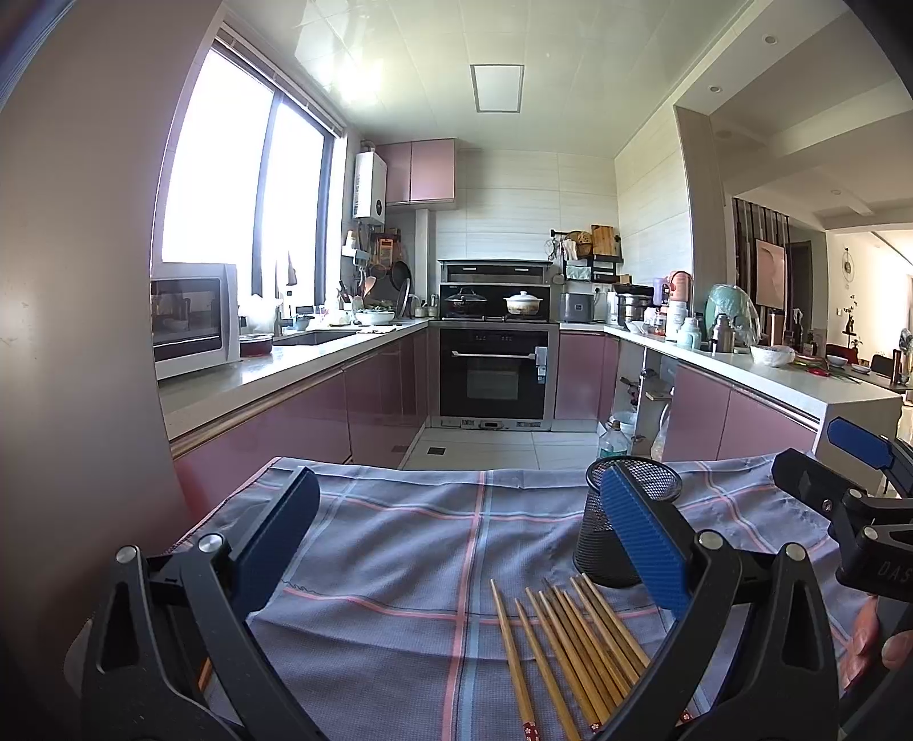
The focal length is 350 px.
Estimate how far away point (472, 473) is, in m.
0.45
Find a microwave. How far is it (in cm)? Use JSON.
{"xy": [194, 297], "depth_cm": 60.3}
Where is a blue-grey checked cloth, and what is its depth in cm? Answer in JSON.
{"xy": [378, 626], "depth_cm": 21.0}
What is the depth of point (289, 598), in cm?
22.3
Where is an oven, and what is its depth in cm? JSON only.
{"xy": [496, 371], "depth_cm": 246.4}
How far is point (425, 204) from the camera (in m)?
2.65
